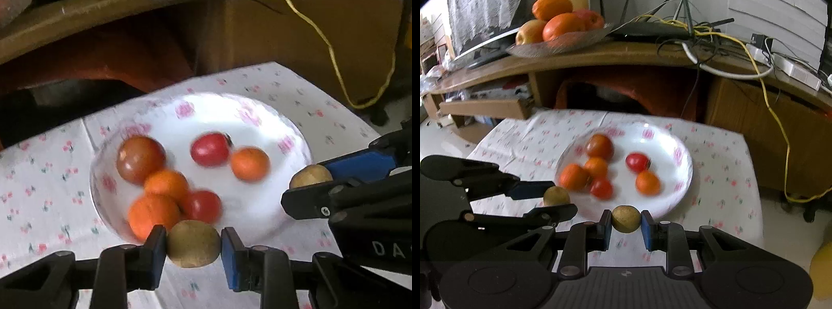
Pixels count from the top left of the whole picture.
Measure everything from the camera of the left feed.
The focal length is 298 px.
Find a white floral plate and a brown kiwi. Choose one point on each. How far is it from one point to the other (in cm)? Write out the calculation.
White floral plate: pixel (286, 134), depth ≈ 25.6 cm
Brown kiwi: pixel (193, 244), depth ≈ 14.2 cm
Gap in the image plane ≈ 10.6 cm
Depth gap = 25.6 - 14.2 = 11.4 cm
Distance = √(gap in the image plane² + depth gap²) = √(10.6² + 11.4²) = 15.6 cm
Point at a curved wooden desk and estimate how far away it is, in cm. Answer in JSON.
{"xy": [95, 6], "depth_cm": 27.1}
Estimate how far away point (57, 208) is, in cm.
25.6
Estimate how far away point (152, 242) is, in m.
0.125
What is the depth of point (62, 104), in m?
0.406
